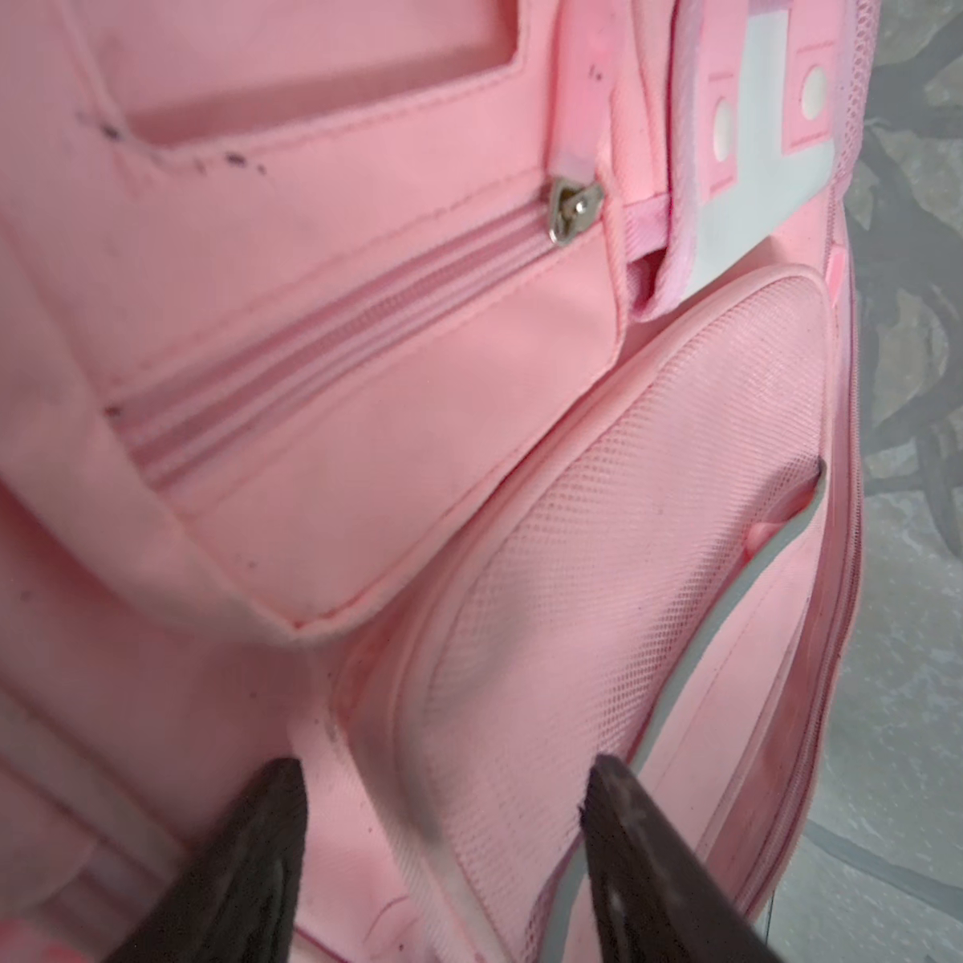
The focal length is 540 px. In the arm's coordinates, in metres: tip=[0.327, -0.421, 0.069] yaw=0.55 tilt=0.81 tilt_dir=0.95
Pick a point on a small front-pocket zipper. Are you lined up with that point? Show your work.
Small front-pocket zipper: pixel (574, 207)
Going straight down, the gripper lands at: (432, 775)
Error right in the picture ≈ 0.032 m
Error up in the picture ≈ 0.095 m
Picture right, in the arm's axes = (cos(yaw), sin(yaw)) = (cos(0.55), sin(0.55)) = (0.853, 0.523)
Picture up, in the arm's axes = (-sin(yaw), cos(yaw)) = (-0.523, 0.853)
Move = error right * picture right + error up * picture up = 0.032 * (0.853, 0.523) + 0.095 * (-0.523, 0.853) = (-0.022, 0.098) m
Goal = tip + move = (0.327, -0.421) + (-0.022, 0.098) = (0.305, -0.323) m
Length of the move = sqrt((-0.022)^2 + 0.098^2) = 0.100 m
Lined up (within 0.02 m)? 0.100 >= 0.02, so no
